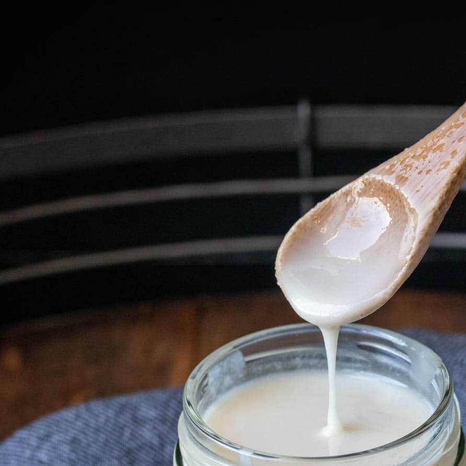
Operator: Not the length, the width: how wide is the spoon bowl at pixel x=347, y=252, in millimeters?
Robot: Looks like 29 mm.
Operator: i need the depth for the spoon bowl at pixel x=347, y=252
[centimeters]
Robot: It's 41 cm away.
